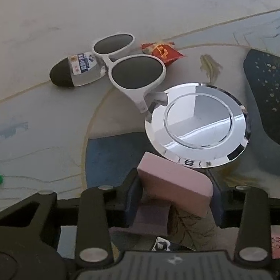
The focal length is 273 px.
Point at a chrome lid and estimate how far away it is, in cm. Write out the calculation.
Pixel: (199, 127)
Opposite edges: (153, 109), (247, 143)
Apparent size = √((247 − 153)² + (143 − 109)²) = 100 px
Real size ≈ 6.9 cm
Distance from the camera = focal length × real size ÷ apparent size = 273 × 6.9 ÷ 100 = 18.8 cm
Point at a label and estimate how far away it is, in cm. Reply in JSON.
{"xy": [83, 62], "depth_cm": 23.7}
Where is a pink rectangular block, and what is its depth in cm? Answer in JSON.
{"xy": [177, 184], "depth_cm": 12.7}
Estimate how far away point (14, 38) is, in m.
0.293
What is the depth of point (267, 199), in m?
0.091
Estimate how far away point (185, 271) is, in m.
0.053
